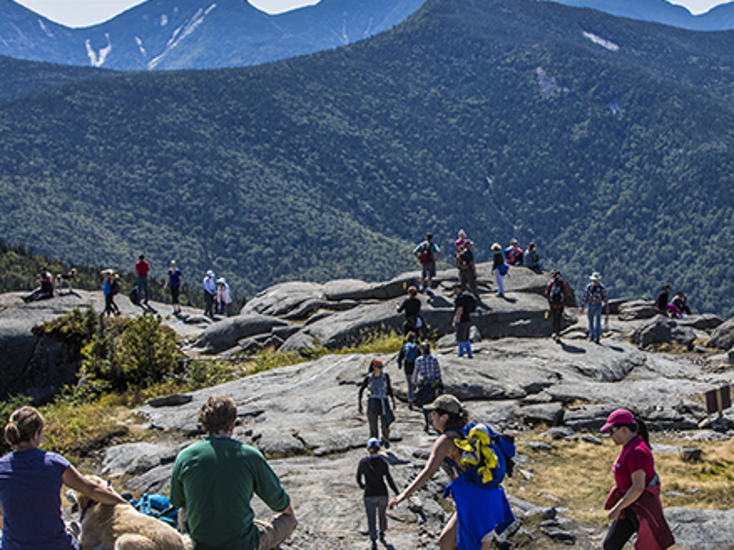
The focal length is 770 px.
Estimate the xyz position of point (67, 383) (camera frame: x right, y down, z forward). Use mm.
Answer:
(-9266, 3395, 25529)

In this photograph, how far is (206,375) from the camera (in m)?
22.2

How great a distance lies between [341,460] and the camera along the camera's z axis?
13200 millimetres

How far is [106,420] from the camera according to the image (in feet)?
58.4

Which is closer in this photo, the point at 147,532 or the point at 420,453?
the point at 147,532

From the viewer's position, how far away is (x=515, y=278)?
30.3 meters

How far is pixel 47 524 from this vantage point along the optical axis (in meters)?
6.66

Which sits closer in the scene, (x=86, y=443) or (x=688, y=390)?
(x=86, y=443)

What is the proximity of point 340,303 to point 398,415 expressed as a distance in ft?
49.8

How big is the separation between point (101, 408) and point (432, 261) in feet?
39.6

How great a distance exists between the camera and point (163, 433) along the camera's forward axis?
645 inches

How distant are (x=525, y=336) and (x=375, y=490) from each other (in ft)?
59.5

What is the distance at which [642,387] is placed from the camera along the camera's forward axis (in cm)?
2004

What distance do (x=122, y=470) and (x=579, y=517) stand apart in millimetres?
7728

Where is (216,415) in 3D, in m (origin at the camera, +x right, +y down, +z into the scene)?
(-1.26, 1.20, 6.79)

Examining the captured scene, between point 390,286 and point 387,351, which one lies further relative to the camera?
point 390,286

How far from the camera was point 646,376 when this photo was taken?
21818 millimetres

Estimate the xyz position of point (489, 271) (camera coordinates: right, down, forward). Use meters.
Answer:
(5.13, -0.12, 31.68)

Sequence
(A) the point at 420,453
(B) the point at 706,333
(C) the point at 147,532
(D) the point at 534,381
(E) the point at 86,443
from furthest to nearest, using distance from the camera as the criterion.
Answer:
1. (B) the point at 706,333
2. (D) the point at 534,381
3. (E) the point at 86,443
4. (A) the point at 420,453
5. (C) the point at 147,532

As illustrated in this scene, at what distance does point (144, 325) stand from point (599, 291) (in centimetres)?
1375

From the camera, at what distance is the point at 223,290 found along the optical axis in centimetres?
3547

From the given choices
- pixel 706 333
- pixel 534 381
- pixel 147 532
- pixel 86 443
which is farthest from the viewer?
pixel 706 333

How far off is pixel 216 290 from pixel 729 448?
80.8 feet
